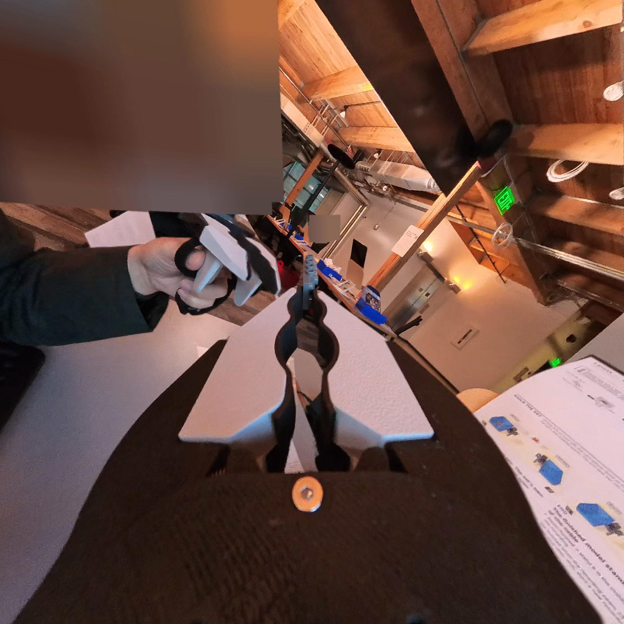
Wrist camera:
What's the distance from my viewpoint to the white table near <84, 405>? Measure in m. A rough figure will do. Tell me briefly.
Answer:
It's roughly 0.36 m from the lens.
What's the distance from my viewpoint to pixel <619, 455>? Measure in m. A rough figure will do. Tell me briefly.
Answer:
It's roughly 0.35 m from the lens.
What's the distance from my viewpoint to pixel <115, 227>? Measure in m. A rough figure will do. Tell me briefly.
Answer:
It's roughly 1.39 m from the lens.
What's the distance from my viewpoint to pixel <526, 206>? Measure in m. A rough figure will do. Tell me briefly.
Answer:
It's roughly 3.95 m from the lens.
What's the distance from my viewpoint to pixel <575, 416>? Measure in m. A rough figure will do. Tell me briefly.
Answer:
It's roughly 0.40 m from the lens.
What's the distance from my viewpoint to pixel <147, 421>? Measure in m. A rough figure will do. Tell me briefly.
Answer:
It's roughly 0.07 m from the lens.
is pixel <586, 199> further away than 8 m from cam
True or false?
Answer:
false
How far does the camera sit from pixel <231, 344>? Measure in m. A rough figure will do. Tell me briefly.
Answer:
That's 0.09 m.
